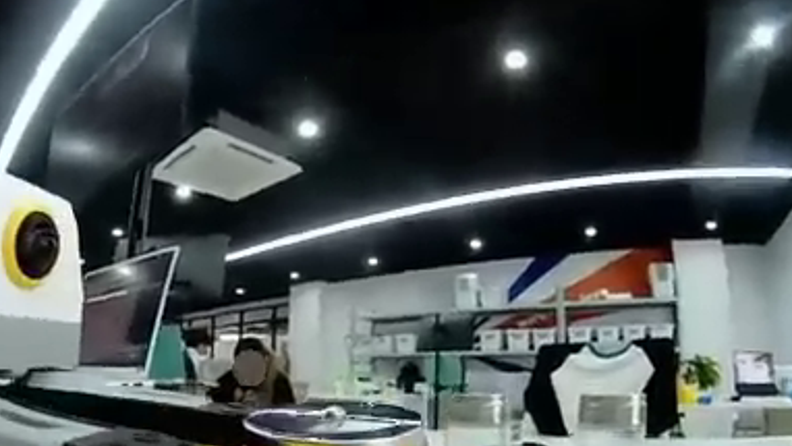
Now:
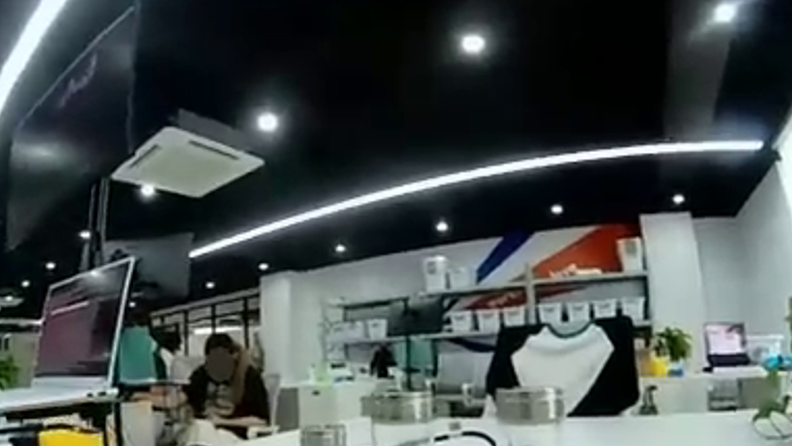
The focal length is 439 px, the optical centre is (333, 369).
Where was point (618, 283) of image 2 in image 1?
[649, 308]
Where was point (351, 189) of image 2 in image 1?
[386, 202]
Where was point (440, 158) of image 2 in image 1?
[476, 175]
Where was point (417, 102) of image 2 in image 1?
[457, 117]
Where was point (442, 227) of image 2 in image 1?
[475, 244]
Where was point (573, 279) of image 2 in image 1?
[603, 302]
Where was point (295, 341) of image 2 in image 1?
[323, 352]
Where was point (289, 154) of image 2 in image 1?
[326, 163]
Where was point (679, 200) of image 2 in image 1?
[711, 226]
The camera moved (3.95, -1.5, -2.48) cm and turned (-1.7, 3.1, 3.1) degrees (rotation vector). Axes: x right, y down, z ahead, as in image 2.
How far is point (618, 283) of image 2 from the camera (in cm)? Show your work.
In image 1: (649, 308)
Lens distortion: too large to triangulate
Depth by eye ~ 403.8 cm
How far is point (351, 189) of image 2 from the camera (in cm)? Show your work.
In image 1: (386, 202)
Lens distortion: too large to triangulate
Depth by eye ~ 444.6 cm
